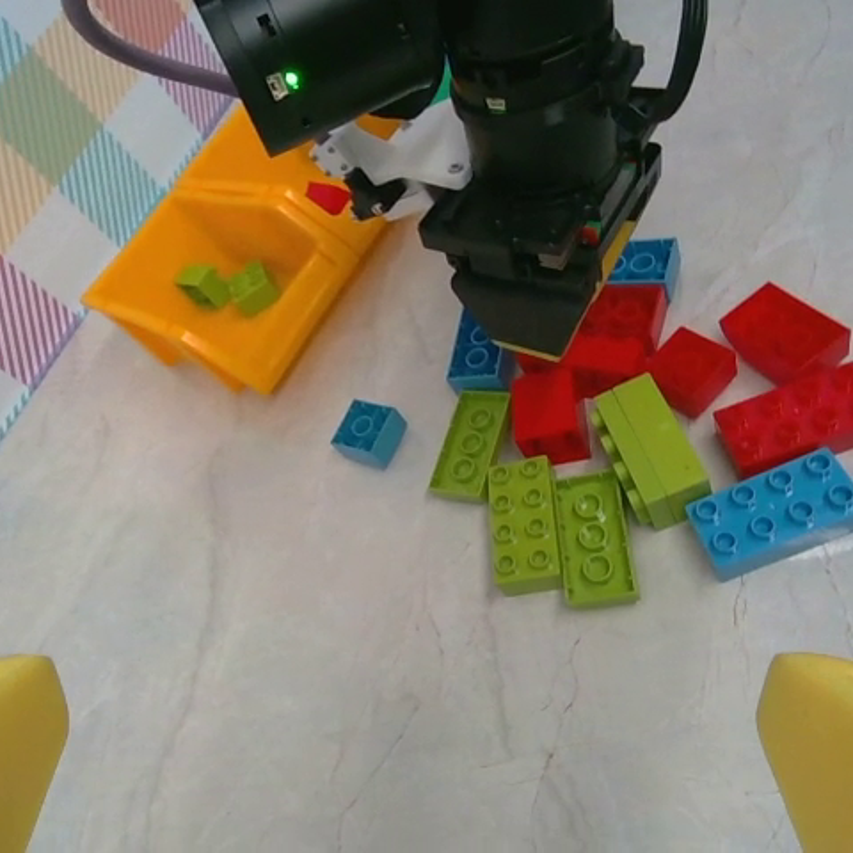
Query: How wide does the lime green brick at pixel <525, 525> measure? Answer in a sentence.
Result: The lime green brick at pixel <525, 525> is roughly 3.1 cm across.
Query: Measure longest side of the lime green brick at pixel <525, 525>. Answer in a sentence.
Result: The true length of the lime green brick at pixel <525, 525>, not its pixel size, is 6.5 cm.
Query: How far is the small blue square brick at pixel <651, 262> to the lime green brick at pixel <525, 525>? Answer in a sentence.
Result: The small blue square brick at pixel <651, 262> and the lime green brick at pixel <525, 525> are 16.4 cm apart.
